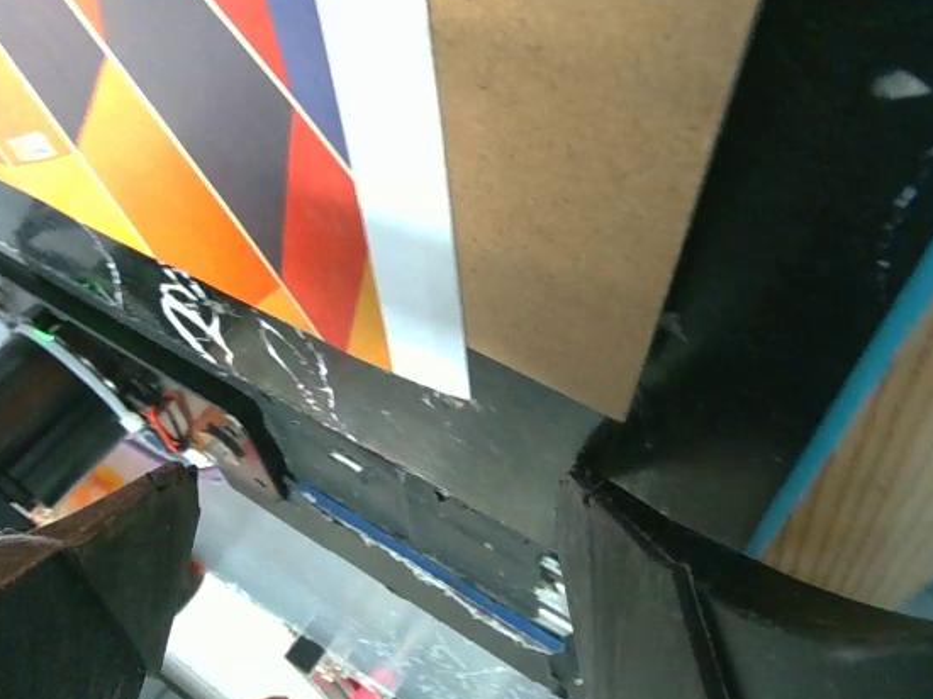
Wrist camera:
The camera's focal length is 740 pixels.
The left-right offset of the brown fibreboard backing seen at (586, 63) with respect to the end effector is 0.026m right.
